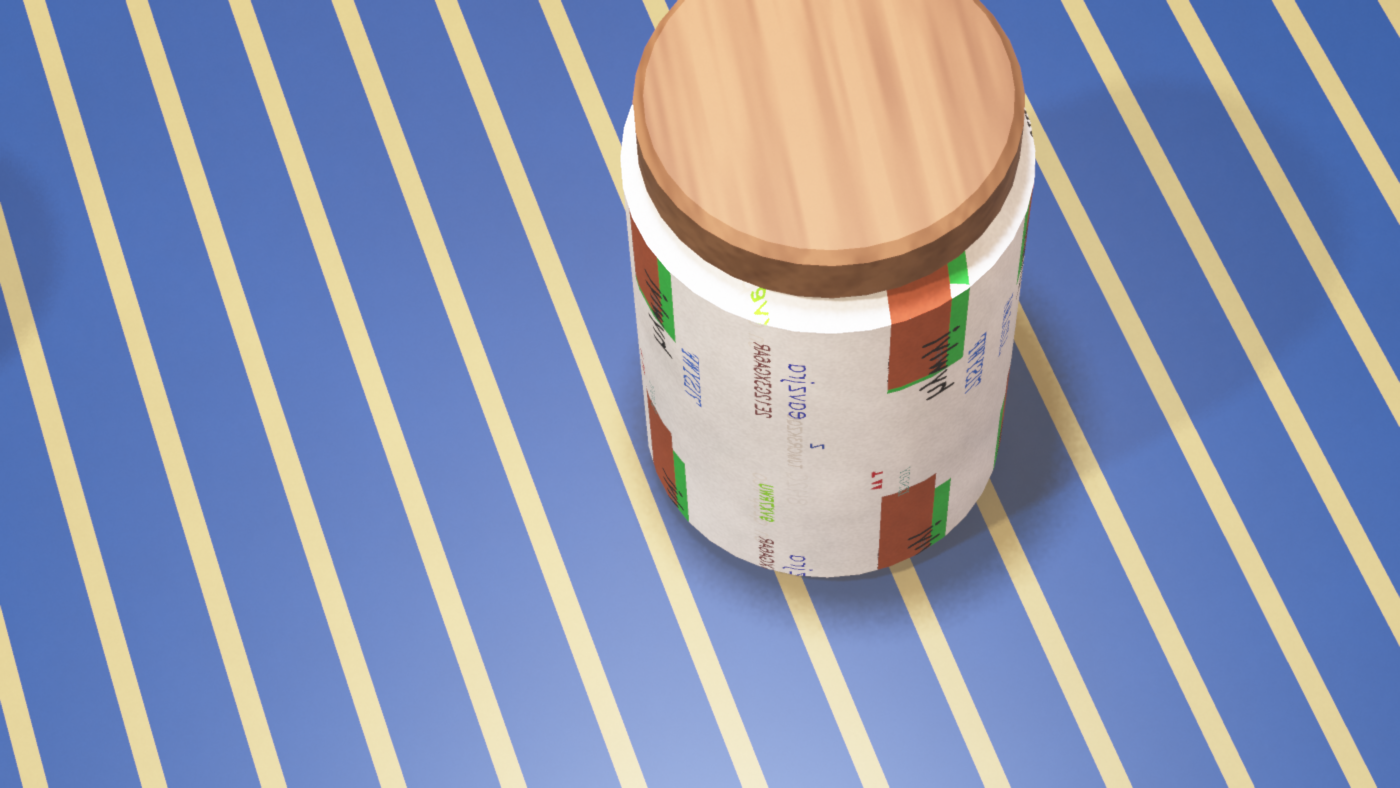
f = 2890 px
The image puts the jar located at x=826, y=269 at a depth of 50.6 centimeters.
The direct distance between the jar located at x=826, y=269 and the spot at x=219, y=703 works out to 18.0 centimeters.
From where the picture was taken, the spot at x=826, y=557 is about 59.9 centimeters away.
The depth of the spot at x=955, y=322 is 53.0 centimeters.
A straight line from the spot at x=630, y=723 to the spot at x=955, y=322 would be 12.3 centimeters long.
